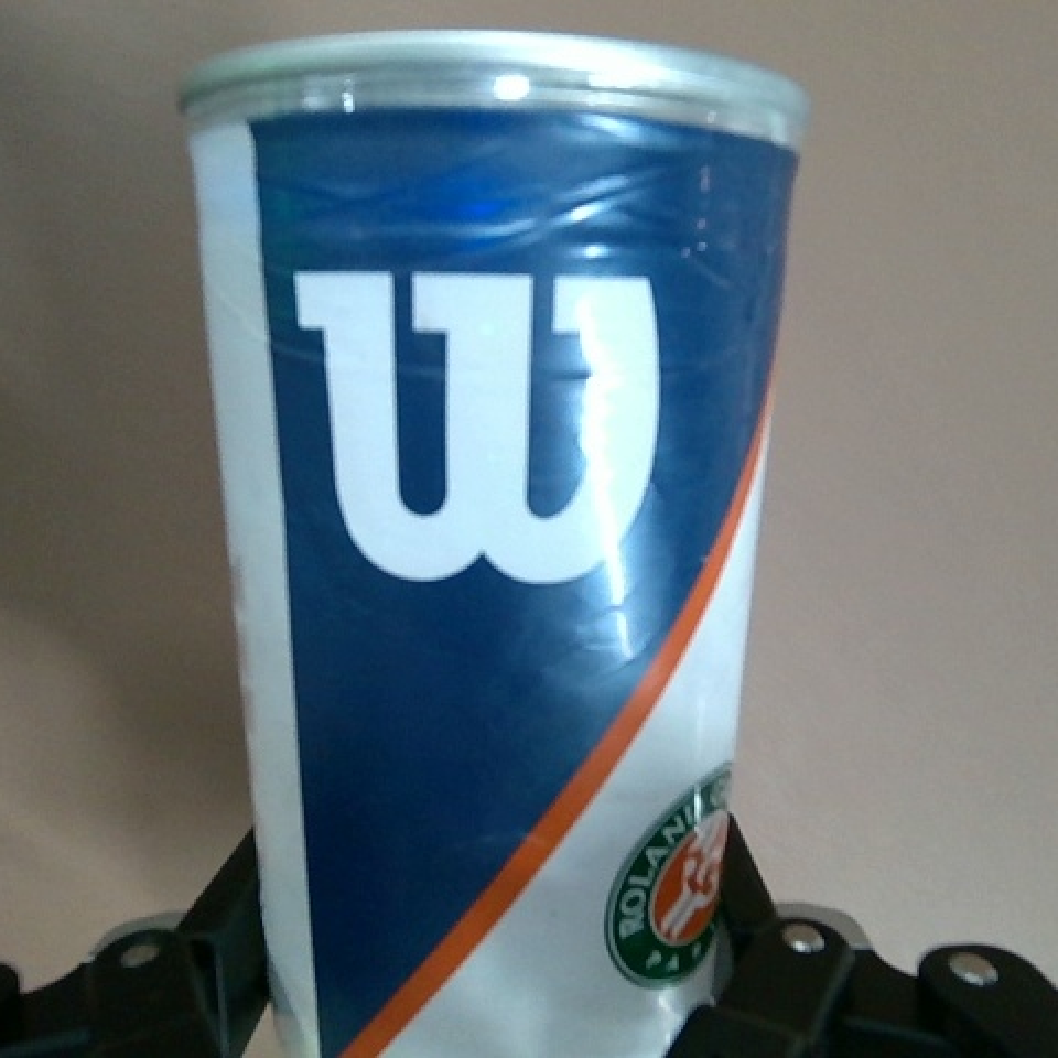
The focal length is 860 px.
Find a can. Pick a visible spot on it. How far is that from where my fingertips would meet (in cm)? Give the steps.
Where the fingertips would meet: pixel (495, 843), depth ~ 16.4 cm
Can: pixel (494, 252), depth ~ 8.0 cm
Ahead = object depth - fingertip depth = 8.0 - 16.4 = -8.4 cm
Right of the fingertips ~ 0.5 cm
Down from the fingertips ~ -8.6 cm
Straight-line distance = sqrt(ahead**2 + right**2 + down**2) = sqrt((-8.4)**2 + 0.5**2 + (-8.6)**2) = 12.0 cm
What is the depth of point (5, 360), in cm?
20.5
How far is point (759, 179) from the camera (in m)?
0.091
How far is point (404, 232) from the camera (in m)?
0.080
